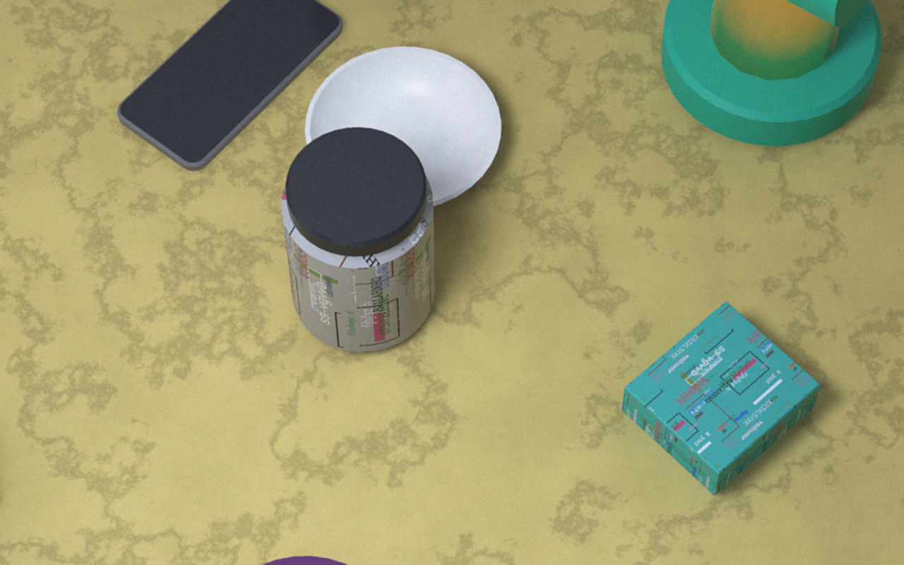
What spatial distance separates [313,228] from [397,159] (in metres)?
0.064

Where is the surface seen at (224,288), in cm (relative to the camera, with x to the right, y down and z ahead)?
(-13.7, 0.4, 146.9)

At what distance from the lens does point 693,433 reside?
1.385m

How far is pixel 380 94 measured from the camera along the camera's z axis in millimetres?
1530

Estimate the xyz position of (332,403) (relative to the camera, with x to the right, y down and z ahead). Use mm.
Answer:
(-70, 71, 1429)

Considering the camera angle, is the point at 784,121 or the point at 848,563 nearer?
the point at 848,563

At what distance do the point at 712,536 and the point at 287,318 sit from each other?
28.6 cm

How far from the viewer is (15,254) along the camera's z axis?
1.481 m

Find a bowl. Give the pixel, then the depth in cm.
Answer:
(415,111), 152.7 cm

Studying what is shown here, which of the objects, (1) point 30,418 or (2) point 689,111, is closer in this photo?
(1) point 30,418

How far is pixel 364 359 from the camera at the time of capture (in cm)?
144.4

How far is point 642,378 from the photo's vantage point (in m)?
1.403

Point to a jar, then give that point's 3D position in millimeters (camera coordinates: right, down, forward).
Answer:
[359, 239], at (-51, -24, 1340)

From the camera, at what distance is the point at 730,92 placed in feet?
4.910

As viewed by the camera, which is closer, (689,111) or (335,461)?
(335,461)

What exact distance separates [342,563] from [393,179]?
8.50 inches

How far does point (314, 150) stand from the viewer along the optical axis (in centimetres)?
137.0

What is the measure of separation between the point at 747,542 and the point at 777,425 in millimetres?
69

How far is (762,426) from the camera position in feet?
4.551
